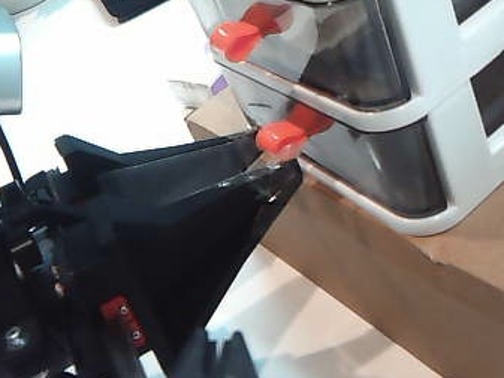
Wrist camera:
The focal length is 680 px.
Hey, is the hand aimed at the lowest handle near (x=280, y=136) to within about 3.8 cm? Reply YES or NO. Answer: NO
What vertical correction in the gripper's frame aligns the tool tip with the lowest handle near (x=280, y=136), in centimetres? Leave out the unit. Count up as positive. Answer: -7.5
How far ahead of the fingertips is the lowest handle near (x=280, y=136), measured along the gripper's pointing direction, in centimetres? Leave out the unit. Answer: 16.1
